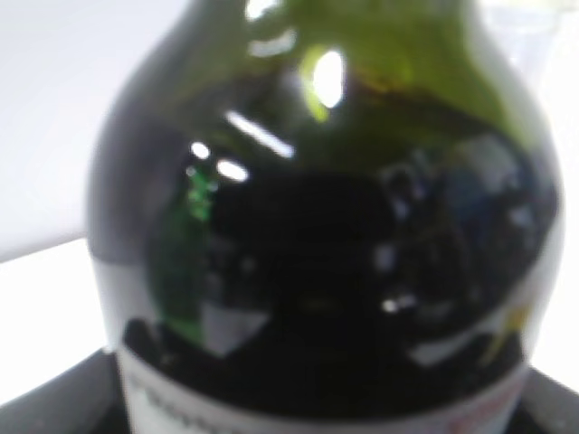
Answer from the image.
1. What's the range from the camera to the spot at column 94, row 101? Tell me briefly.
10.7 inches or so.
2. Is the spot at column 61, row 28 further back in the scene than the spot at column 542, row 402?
yes
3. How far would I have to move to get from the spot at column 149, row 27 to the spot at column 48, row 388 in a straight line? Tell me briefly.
approx 9.8 inches
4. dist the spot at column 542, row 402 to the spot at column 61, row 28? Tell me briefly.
approx 10.7 inches
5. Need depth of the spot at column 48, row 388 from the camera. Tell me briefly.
Somewhere near 2.8 inches.
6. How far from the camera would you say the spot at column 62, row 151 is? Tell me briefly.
About 10.7 inches from the camera.
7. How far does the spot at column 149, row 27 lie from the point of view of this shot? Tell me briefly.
Close to 10.8 inches.
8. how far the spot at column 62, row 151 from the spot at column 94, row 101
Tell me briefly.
About 1.4 inches.
